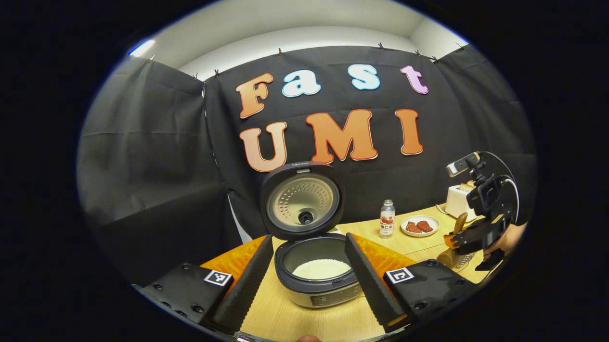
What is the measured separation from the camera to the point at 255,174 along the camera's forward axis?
3.113 ft

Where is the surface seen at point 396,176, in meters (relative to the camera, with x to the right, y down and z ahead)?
(0.521, 0.035, 0.757)

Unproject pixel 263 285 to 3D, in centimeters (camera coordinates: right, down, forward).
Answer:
(-13.2, 41.6, 35.2)

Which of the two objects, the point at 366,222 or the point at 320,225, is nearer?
the point at 320,225

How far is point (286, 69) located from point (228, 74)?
479 millimetres

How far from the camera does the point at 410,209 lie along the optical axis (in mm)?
756

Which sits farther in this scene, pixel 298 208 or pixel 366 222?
pixel 366 222

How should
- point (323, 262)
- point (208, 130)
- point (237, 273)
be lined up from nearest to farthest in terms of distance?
point (237, 273), point (323, 262), point (208, 130)

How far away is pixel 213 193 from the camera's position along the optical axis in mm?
859

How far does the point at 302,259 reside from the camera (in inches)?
15.46

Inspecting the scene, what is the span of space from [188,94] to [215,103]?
0.241 m

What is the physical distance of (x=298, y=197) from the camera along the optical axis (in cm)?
40.1

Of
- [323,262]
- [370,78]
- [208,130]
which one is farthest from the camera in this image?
[208,130]

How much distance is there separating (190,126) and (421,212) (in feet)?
5.069

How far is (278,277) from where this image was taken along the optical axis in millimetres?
265

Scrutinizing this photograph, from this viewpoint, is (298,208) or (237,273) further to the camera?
(298,208)

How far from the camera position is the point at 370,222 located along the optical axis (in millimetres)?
757

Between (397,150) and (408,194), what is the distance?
30.0cm

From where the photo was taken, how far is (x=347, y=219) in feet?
2.774

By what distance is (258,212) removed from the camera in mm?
1035

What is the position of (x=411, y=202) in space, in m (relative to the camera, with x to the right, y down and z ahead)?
(0.650, 0.216, 0.750)

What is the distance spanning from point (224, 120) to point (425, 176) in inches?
53.75

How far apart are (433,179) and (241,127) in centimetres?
125.3
